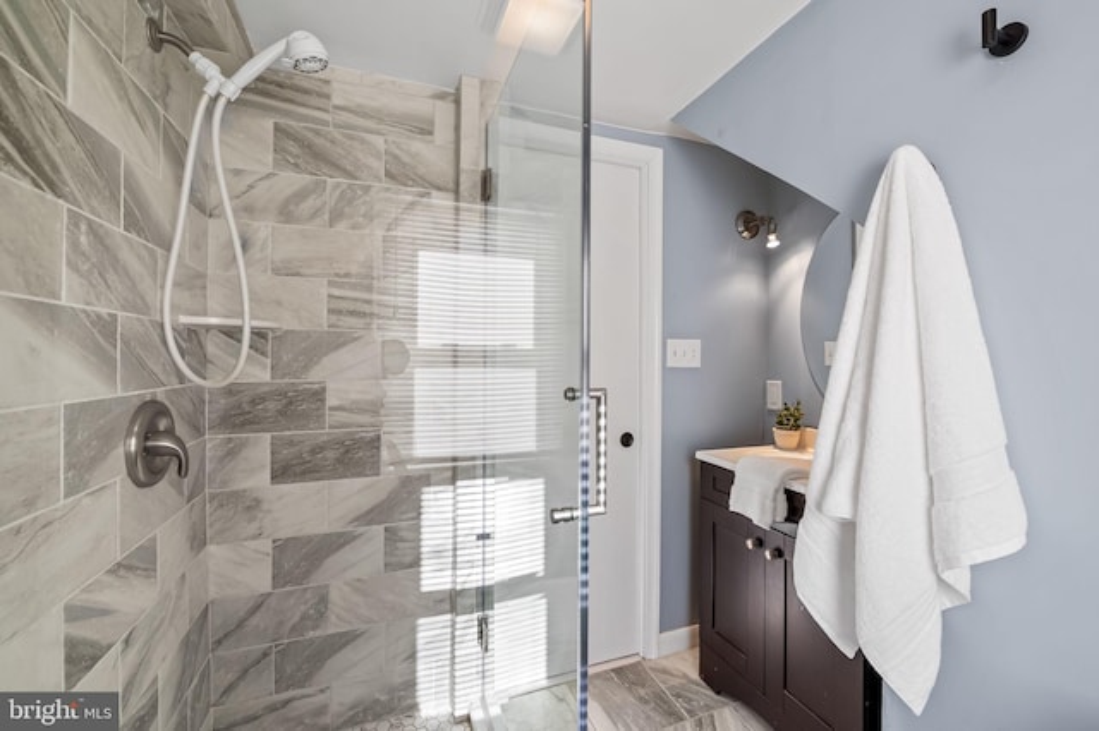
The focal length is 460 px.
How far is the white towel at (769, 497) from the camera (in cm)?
143.6
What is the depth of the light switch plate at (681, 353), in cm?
197.8
